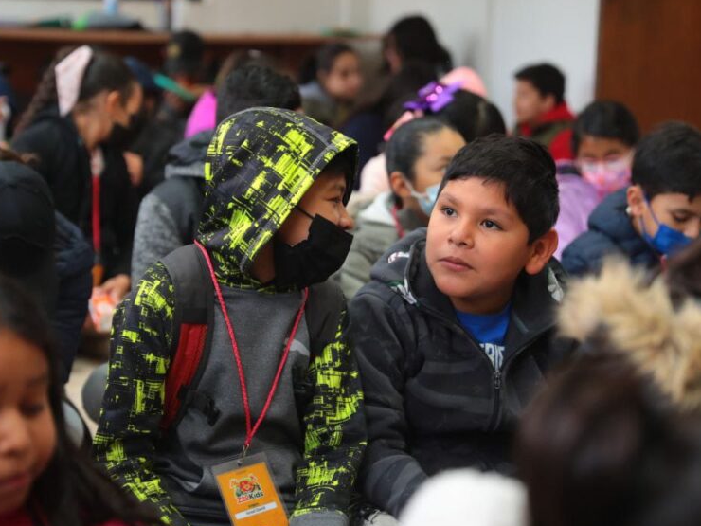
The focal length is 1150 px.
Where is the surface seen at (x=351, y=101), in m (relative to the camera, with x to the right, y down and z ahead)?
(0.01, -1.01, 7.24)

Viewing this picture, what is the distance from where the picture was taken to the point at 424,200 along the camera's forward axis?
10.8 ft

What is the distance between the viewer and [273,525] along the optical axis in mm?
2108

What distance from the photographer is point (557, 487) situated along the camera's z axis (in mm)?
1058

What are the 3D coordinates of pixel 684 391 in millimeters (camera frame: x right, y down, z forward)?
(344, 133, 1198)

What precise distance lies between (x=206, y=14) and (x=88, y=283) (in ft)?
19.9

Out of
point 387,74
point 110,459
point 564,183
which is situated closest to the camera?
point 110,459

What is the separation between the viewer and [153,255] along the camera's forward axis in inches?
127

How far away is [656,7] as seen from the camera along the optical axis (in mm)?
6034

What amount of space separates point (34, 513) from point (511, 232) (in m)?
1.17

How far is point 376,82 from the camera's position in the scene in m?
7.46

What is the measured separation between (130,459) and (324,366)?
408mm

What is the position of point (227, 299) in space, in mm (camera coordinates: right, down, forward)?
(-232, 68, 2178)

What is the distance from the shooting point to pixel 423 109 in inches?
148

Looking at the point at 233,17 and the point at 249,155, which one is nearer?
the point at 249,155

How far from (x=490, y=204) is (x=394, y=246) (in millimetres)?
284

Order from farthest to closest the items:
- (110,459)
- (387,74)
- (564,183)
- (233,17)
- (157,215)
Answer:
1. (233,17)
2. (387,74)
3. (564,183)
4. (157,215)
5. (110,459)

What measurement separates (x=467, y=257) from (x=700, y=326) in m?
1.04

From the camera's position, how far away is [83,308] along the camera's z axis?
3.05 meters

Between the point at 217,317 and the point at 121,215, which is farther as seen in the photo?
the point at 121,215

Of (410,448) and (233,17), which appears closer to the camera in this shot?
(410,448)

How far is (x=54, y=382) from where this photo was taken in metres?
1.51

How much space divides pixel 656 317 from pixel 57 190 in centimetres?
301
